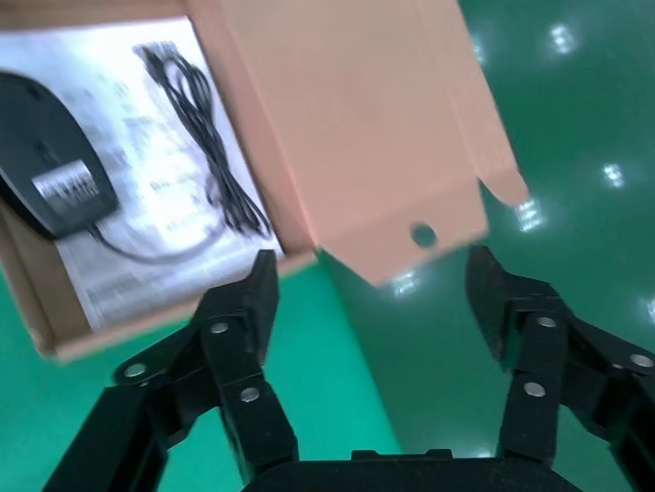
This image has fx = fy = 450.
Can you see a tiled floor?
no
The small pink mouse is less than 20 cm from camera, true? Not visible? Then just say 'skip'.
skip
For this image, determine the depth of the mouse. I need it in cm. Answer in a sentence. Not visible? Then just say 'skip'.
The z-distance from the camera to the mouse is 27.1 cm.
